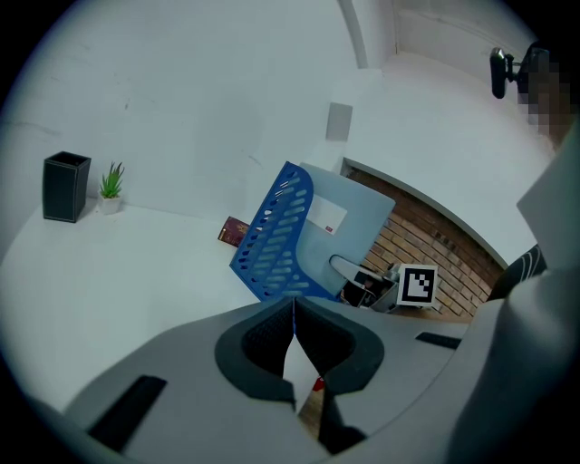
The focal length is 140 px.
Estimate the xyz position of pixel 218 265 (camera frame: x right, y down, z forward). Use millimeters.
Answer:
(-187, 88, 329)

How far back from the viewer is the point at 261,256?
0.294 metres

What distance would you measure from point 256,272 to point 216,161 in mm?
390

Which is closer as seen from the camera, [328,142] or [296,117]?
[296,117]

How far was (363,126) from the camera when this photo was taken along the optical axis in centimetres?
65.9

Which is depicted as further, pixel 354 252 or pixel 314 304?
pixel 354 252

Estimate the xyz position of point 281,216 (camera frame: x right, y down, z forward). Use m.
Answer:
(-0.018, -0.031, 0.279)

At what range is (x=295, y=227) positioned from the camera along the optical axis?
0.861 feet

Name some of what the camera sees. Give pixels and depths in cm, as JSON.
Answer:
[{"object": "holder", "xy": [276, 244], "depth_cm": 27.9}]

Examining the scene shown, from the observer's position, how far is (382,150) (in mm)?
623

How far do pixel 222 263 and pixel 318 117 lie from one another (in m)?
0.807

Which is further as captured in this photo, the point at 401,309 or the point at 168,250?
the point at 168,250

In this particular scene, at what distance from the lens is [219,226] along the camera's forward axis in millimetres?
493

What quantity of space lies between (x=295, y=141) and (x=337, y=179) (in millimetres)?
467

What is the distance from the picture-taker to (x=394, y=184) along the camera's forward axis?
2.150 feet

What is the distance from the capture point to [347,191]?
259 mm

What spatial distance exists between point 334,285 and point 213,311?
24.3 centimetres

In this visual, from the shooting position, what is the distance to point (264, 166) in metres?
0.548
